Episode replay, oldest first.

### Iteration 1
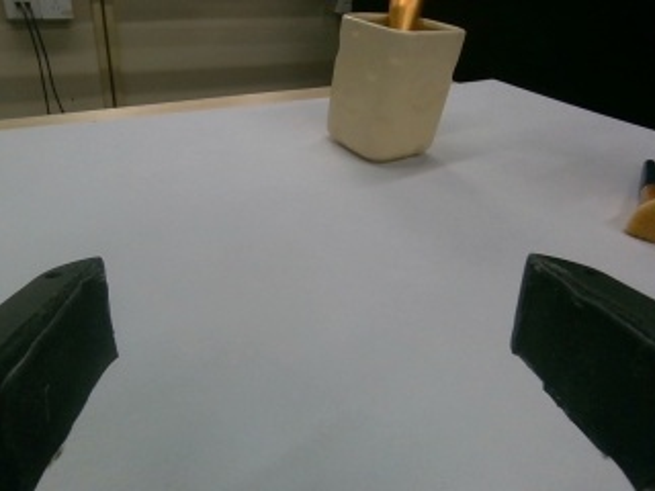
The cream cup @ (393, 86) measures 95 mm across.

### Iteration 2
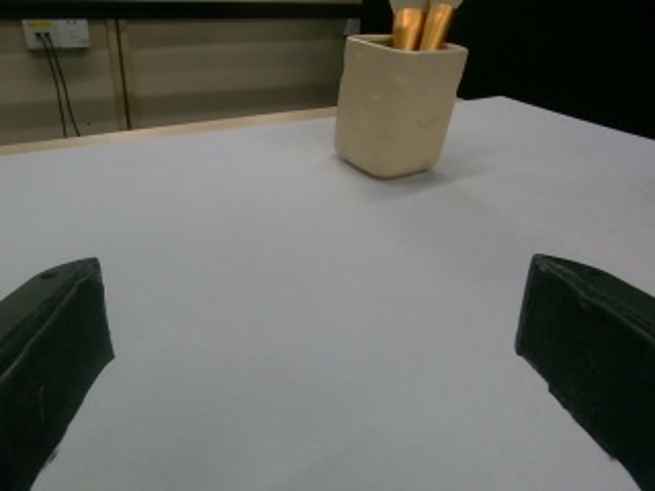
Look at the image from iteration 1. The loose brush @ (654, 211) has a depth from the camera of 314 mm.
